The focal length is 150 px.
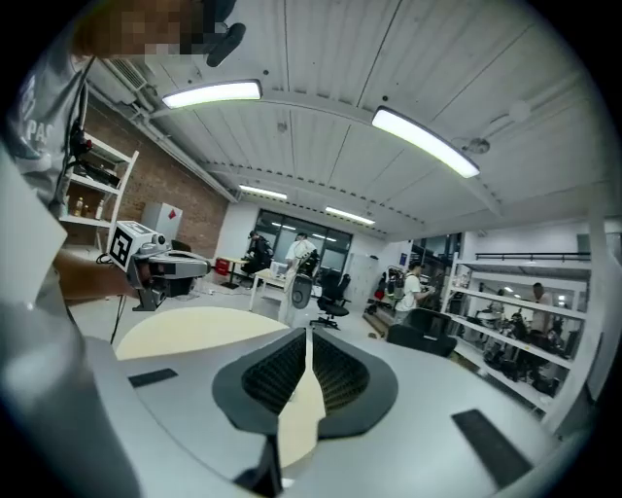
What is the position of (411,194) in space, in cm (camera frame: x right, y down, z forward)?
(195.7, -116.1, 231.4)

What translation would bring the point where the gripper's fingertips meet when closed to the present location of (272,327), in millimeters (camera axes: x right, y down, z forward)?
(-220, 414, 792)

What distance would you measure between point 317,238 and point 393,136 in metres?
4.099

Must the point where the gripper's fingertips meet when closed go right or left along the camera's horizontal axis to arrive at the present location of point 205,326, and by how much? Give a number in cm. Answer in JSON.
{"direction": "left", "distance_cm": 54.7}

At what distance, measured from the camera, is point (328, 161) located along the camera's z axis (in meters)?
2.264

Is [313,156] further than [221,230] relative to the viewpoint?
No

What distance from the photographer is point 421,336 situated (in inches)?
29.52

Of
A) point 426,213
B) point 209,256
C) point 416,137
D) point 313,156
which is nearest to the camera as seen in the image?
point 416,137

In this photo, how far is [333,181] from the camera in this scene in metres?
2.828

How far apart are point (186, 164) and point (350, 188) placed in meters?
3.654

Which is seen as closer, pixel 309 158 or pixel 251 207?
pixel 309 158

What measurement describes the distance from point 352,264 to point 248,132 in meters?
4.413

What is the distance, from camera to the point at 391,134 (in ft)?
3.784

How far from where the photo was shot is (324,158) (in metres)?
2.177

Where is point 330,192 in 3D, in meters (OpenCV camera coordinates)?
(0.535, -1.447, 3.168)

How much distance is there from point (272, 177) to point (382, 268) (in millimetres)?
4618

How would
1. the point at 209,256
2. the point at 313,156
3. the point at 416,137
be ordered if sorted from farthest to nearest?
the point at 209,256 → the point at 313,156 → the point at 416,137

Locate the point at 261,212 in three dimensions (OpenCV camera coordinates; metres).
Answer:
(-1.648, -1.572, 5.110)

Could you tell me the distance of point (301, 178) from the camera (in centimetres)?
304.7

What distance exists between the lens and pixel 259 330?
0.826 m

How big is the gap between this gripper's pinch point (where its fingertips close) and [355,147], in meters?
2.371

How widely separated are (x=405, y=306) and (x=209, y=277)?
4.769 m

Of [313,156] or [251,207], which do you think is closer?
[313,156]

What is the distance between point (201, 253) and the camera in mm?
4052

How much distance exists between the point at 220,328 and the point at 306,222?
4.776m

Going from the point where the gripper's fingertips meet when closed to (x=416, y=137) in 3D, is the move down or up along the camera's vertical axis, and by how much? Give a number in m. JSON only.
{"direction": "up", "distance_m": 1.101}

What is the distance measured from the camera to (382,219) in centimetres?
383.7
